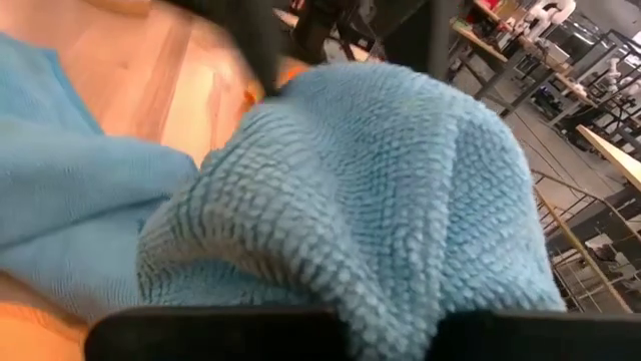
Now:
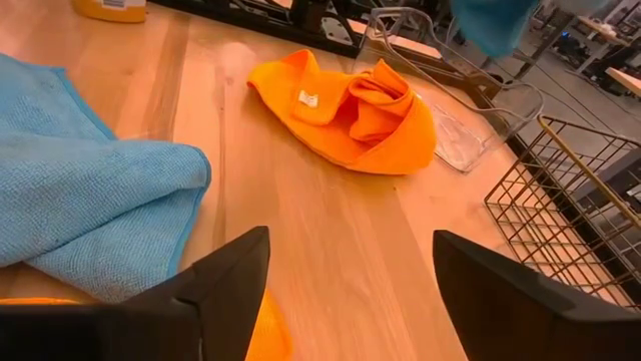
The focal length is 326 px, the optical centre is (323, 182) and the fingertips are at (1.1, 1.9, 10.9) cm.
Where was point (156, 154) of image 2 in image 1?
[145, 156]
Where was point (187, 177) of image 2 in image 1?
[174, 183]
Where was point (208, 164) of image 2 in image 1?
[196, 172]
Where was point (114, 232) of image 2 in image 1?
[88, 233]
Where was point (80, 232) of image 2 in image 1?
[50, 227]
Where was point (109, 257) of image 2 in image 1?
[79, 260]
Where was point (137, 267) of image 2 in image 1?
[108, 275]
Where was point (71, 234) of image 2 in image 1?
[39, 228]
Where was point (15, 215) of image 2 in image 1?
out of view
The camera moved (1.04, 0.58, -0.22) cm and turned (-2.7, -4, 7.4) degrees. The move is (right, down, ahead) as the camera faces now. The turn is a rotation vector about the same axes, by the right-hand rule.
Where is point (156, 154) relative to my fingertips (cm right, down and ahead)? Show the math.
Match in image 1: (145, 156)
Lens distortion: small
Corrected for the turn = (145, 156) rotated by (2.7, 4, -7.4) degrees = (170, 163)
Shift in x = 170 - 156 = 14 px
Pixels from centre = 170 - 323 = -153 px
Depth = (focal length × move right - pixels from centre × move ahead) / shift = (326 × 1.04 - (-153) × (-0.22)) / 14 = (339.04 - 33.66) / 14 = 305.38 / 14 = 21.8 cm
Right of the camera = (x - centre x) × depth / focal length = (156 - 323) × 21.8 / 326 = -11.2 cm
Down from the camera = (y - centre y) × depth / focal length = (154 - 182) × 21.8 / 326 = -1.9 cm
Offset = (right, down, depth) - fingertips = (-11.2, -1.9, 21.8) - (1.1, 1.9, 10.9) = (-12.3, -3.8, 10.9) cm
Between the fingers? no
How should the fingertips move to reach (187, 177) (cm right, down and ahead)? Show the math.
Match in image 1: (174, 183)
Lens distortion: small
Corrected for the turn = (174, 183) rotated by (2.7, 4, -7.4) degrees = (201, 185)
Shift in x = 201 - 187 = 14 px
Pixels from centre = 201 - 323 = -122 px
Depth = (focal length × move right - pixels from centre × move ahead) / shift = (326 × 1.04 - (-122) × (-0.22)) / 14 = (339.04 - 26.84) / 14 = 312.2 / 14 = 22.3 cm
Right of the camera = (x - centre x) × depth / focal length = (187 - 323) × 22.3 / 326 = -9.3 cm
Down from the camera = (y - centre y) × depth / focal length = (177 - 182) × 22.3 / 326 = -0.3 cm
Offset = (right, down, depth) - fingertips = (-9.3, -0.3, 22.3) - (1.1, 1.9, 10.9) = (-10.4, -2.2, 11.4) cm
Between the fingers? no
